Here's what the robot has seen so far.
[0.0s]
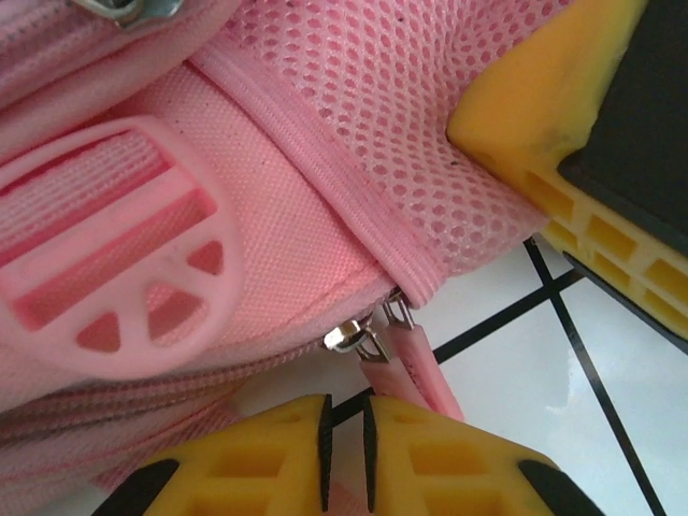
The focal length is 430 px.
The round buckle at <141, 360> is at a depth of 2 inches.
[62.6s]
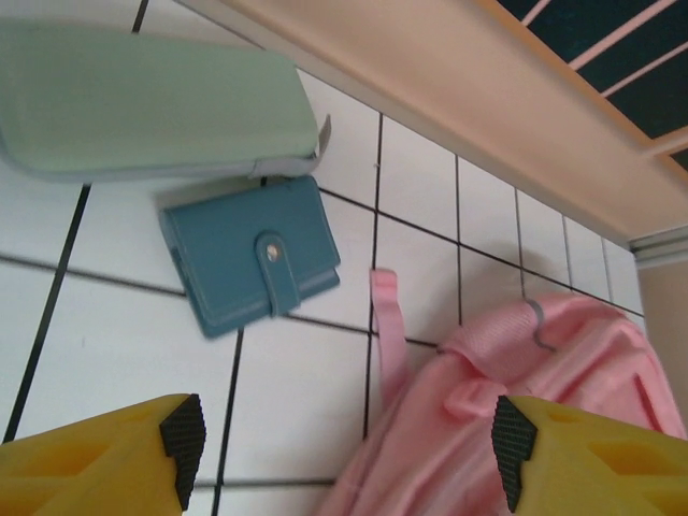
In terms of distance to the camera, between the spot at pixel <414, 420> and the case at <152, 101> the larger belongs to the spot at pixel <414, 420>.
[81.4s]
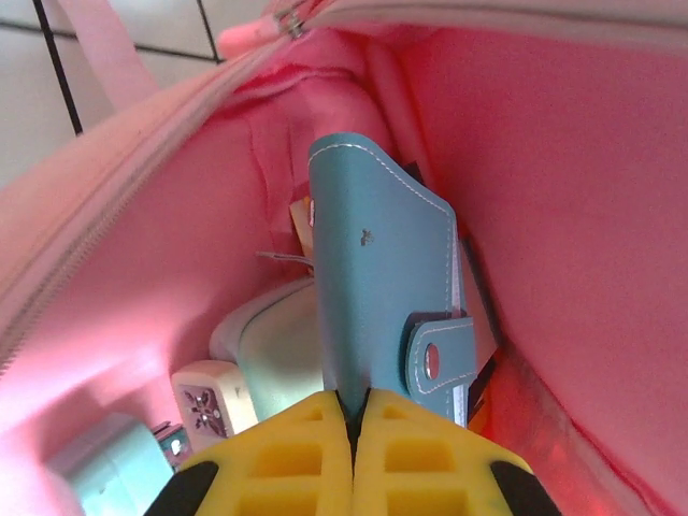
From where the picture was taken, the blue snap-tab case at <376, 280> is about 4 inches away.
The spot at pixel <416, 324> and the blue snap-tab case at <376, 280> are 1 inch apart.
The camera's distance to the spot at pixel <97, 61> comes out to 9 inches.
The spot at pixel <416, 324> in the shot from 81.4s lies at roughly 5 inches from the camera.
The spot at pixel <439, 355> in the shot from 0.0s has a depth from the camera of 4 inches.
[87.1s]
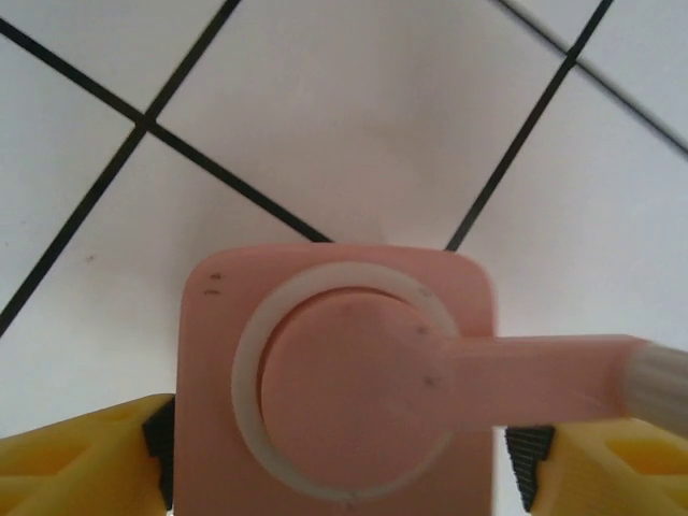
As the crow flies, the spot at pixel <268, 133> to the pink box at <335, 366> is 4 inches.
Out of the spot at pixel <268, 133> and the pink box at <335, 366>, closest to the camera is the pink box at <335, 366>.
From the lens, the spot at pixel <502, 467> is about 6 inches away.
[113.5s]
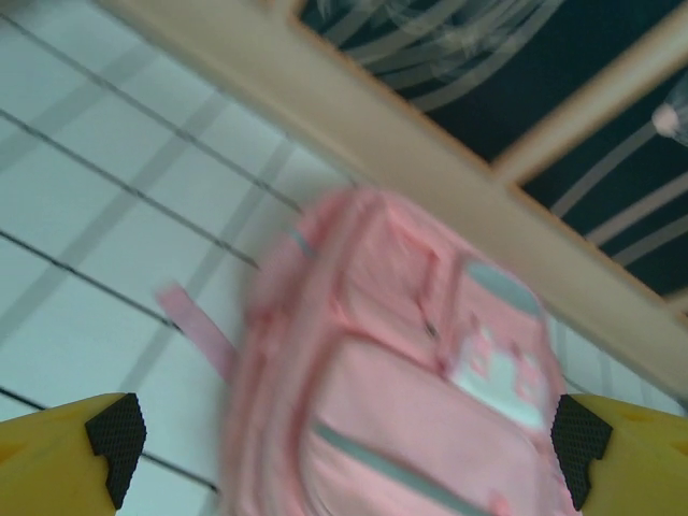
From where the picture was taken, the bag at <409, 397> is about 14 inches away.
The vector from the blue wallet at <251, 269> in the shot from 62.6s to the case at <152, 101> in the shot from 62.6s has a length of 4 inches.
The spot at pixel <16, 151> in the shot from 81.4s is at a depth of 7 inches.
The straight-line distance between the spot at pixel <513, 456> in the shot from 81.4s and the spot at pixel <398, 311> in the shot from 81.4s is 2 inches.
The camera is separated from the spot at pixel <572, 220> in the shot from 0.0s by 3 inches.
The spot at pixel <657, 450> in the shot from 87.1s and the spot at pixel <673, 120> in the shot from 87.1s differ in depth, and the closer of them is the spot at pixel <657, 450> in the shot from 87.1s.
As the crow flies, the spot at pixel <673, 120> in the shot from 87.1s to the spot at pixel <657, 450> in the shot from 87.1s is 5 inches.
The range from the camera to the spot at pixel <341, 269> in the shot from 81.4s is 4 inches.
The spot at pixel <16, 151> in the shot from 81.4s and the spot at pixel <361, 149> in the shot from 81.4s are 7 inches apart.
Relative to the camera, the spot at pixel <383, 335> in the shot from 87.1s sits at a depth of 2 inches.
